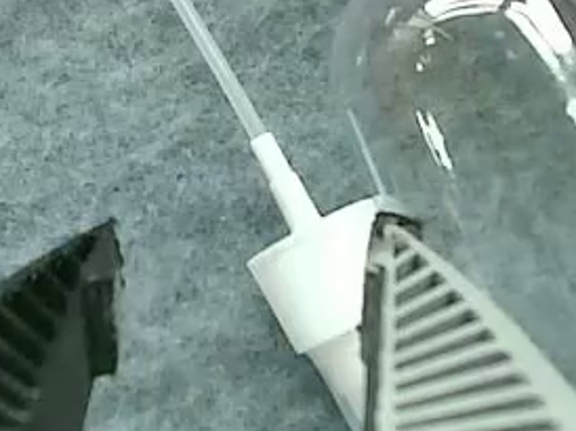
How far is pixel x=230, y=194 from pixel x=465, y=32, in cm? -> ~5.1 centimeters
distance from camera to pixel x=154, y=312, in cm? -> ~16.8 centimeters
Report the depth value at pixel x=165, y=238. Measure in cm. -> ~16.9 centimeters
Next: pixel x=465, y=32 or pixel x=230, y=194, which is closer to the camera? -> Pixel x=465, y=32
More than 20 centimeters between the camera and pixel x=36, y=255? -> No
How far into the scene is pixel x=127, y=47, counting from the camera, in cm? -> ~17.4 centimeters
